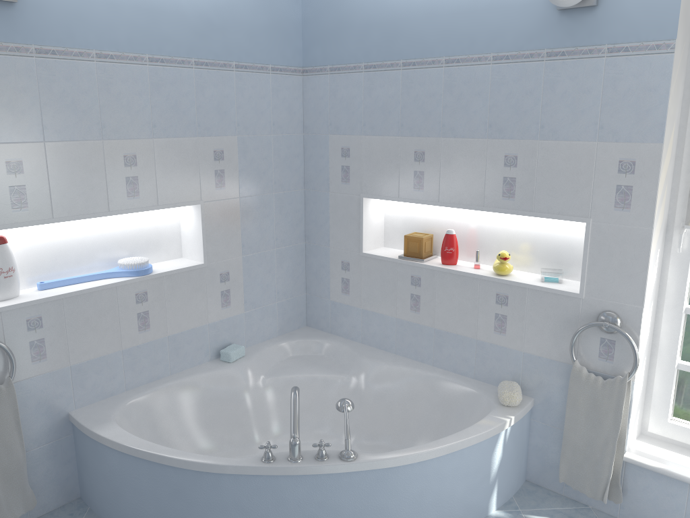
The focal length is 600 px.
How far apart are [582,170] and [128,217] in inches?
85.5

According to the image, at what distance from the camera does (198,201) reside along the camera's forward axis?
3095mm

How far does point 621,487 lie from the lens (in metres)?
2.67

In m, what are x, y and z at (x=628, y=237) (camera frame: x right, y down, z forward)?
(1.17, -0.09, 2.47)

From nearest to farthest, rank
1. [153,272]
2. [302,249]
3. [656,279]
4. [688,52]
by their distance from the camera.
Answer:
[688,52] → [656,279] → [153,272] → [302,249]

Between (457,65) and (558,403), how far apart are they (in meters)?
1.67

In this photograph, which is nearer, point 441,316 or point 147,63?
point 147,63

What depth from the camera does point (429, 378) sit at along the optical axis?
3170 millimetres

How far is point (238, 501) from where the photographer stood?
7.80 feet

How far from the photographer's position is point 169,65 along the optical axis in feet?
9.38

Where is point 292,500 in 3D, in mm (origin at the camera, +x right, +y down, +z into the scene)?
(-210, 955, 2370)

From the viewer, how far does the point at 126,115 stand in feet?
8.98

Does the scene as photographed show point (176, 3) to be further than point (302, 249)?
No

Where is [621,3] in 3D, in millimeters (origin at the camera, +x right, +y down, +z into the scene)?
(1080, -998, 2333)

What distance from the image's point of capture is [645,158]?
7.79 ft

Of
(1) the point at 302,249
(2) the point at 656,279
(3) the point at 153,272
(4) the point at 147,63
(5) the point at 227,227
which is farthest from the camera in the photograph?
(1) the point at 302,249

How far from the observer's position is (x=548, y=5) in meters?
2.52

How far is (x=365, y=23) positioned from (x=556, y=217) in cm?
144

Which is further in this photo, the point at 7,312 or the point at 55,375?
the point at 55,375

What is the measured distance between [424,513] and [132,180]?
198 centimetres

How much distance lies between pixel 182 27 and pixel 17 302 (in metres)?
1.47

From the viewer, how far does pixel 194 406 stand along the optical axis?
310 centimetres

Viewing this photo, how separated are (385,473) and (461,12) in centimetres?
208
